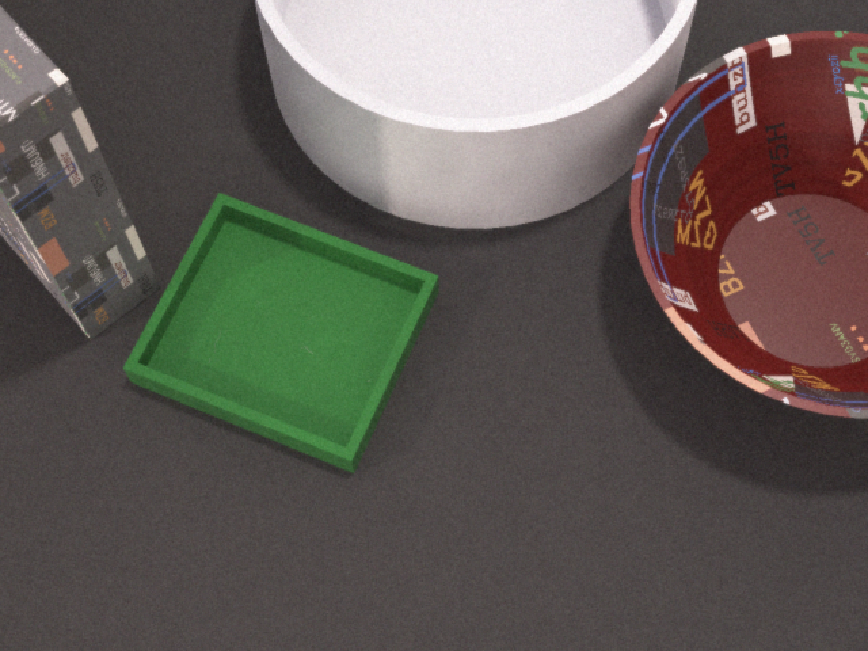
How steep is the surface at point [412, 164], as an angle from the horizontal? 90°
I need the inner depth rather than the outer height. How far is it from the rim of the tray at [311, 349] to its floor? 0.8 cm
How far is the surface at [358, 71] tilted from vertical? 90°
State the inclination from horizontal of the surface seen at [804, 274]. 0°
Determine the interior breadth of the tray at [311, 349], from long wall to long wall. 5.4 cm
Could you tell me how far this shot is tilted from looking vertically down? 23°
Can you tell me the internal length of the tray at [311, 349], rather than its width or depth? 6.4 cm
